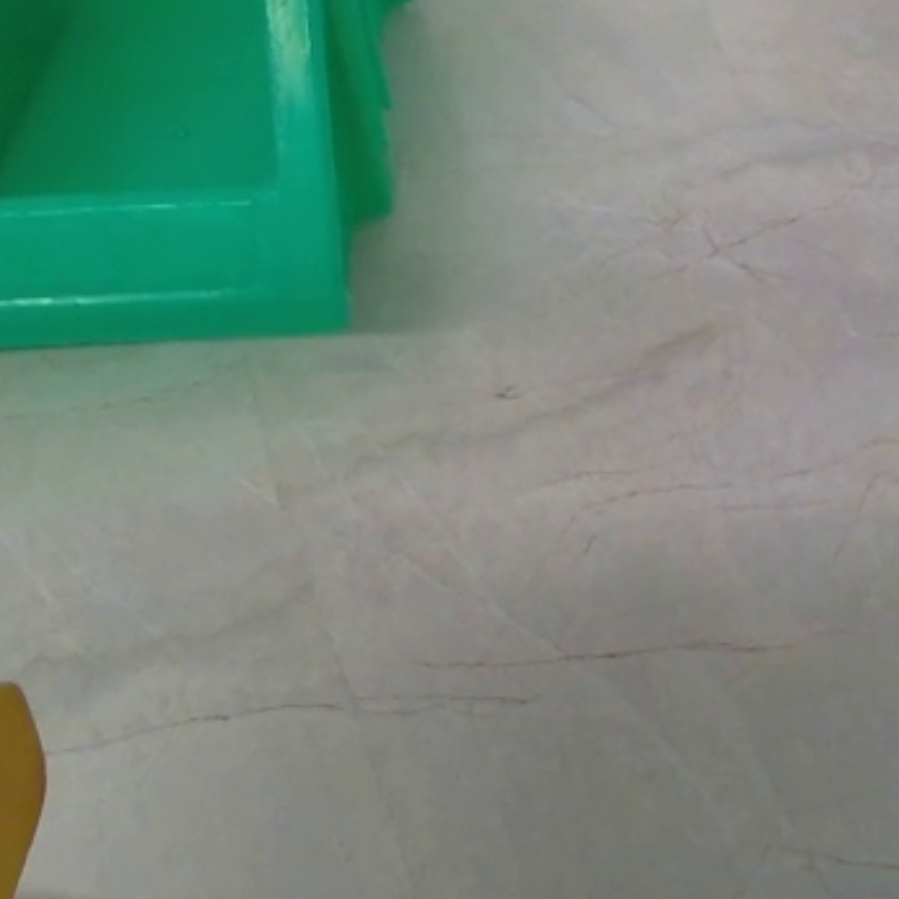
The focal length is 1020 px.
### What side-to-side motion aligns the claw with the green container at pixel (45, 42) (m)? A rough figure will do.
That's 0.14 m to the left.

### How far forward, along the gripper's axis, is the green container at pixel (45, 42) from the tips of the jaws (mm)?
Roughly 241 mm.

